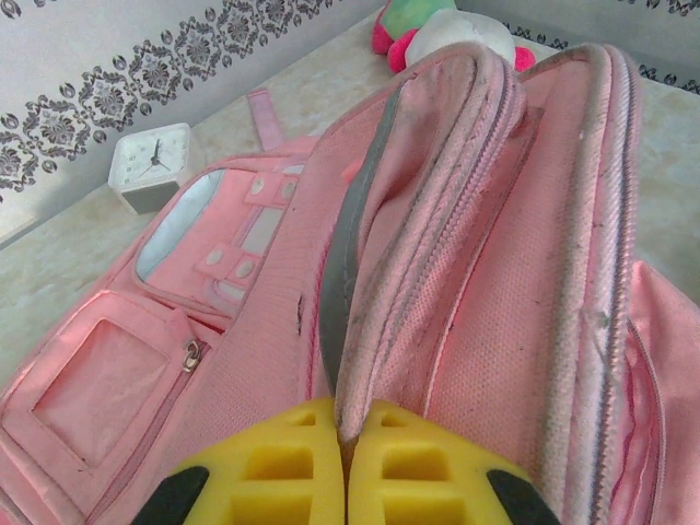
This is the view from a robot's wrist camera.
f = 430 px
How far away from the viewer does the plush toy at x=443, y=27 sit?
455 mm.
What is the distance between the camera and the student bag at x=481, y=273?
101 mm.
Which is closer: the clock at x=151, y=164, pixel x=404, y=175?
Pixel x=404, y=175.
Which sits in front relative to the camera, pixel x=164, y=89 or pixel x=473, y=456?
Pixel x=473, y=456.
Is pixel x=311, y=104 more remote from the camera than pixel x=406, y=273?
Yes.
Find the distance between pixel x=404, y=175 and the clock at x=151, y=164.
391 mm.
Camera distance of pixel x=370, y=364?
84 mm.
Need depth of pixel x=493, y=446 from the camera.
82 mm.
